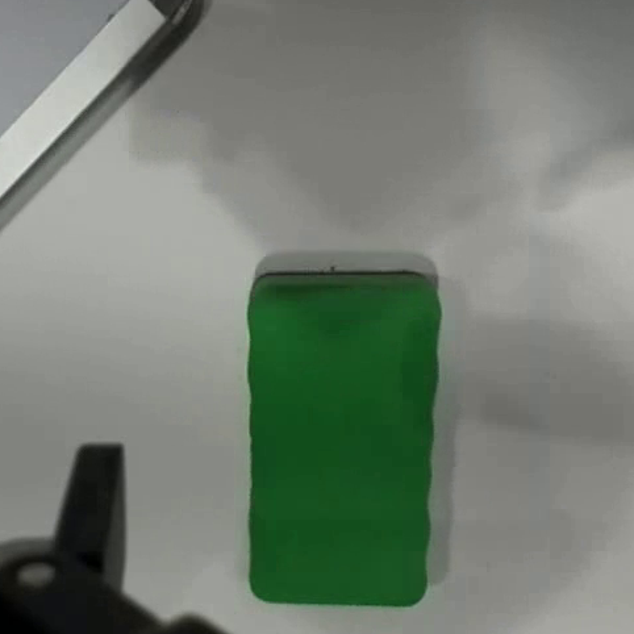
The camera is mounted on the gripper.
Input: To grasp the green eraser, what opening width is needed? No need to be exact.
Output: My estimate is 0.05 meters.
